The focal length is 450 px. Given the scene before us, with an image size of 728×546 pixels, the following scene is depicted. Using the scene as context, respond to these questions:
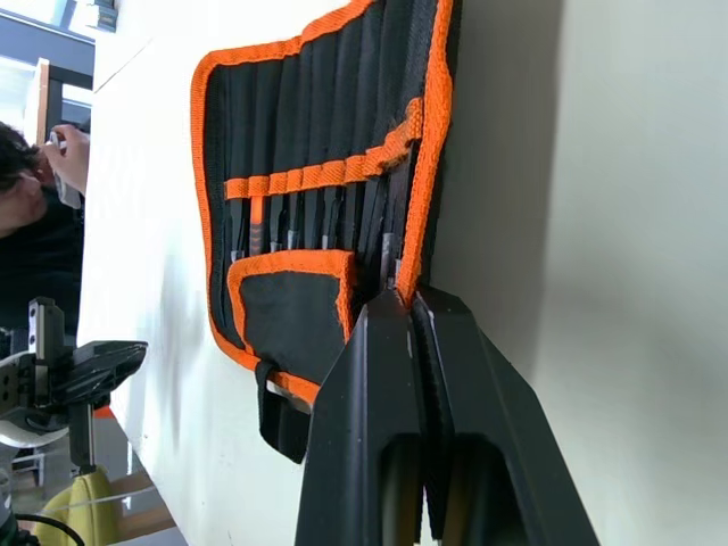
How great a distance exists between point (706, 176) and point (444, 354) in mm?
75

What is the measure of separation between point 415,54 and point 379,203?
4.2 cm

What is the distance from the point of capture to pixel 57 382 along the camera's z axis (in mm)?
287

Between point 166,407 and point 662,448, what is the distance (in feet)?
1.16

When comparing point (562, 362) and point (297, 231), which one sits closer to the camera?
point (562, 362)

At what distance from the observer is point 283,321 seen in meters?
0.20

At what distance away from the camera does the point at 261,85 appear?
20.2cm

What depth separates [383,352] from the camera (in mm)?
69

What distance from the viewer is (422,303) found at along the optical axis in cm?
8.4

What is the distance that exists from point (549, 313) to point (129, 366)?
0.26 m

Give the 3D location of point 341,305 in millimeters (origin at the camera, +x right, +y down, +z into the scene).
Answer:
(-8, 11, 149)

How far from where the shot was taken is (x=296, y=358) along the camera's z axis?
0.19 m

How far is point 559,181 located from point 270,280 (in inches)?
5.03

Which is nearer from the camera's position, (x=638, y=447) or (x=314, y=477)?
(x=314, y=477)

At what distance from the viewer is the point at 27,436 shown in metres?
0.29

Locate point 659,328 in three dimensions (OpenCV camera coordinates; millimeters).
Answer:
(66, 13, 101)

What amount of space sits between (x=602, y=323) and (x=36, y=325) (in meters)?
0.33

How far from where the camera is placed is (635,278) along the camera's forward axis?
10.5 cm

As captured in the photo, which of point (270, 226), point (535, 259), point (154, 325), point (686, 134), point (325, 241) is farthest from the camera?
point (154, 325)

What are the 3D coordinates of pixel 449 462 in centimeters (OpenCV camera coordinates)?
(1.1, 2.5, 6.0)

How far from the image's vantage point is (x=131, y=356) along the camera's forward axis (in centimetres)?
27.9

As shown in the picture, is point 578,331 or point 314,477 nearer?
point 314,477

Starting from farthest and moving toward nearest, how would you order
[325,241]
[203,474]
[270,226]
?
[203,474] → [270,226] → [325,241]
